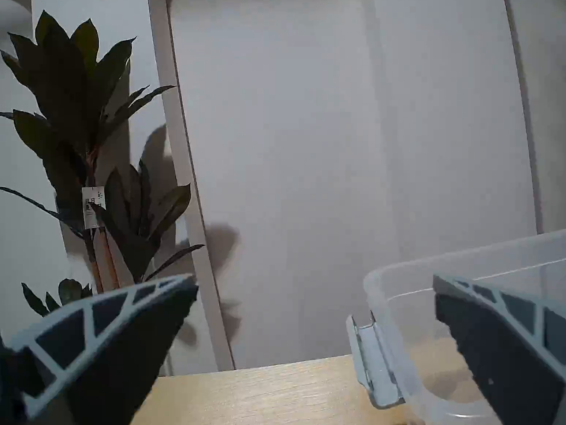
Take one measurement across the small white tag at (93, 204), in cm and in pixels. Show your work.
True span ≈ 12.6 cm
Edge pixels: (93, 186), (95, 228)
Span in the image = sqrt((95 - 93)^2 + (228 - 186)^2) = 42 px
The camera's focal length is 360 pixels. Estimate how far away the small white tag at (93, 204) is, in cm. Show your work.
Distance from the camera = focal length * true span / span in the image = 360 * 12.6 / 42 = 108.0 cm
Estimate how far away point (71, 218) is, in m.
1.035
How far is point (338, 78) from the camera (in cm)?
143.6
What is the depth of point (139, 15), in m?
1.207
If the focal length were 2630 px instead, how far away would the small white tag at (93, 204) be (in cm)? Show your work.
Distance from the camera = focal length * true span / span in the image = 2630 * 12.6 / 42 = 789.0 cm
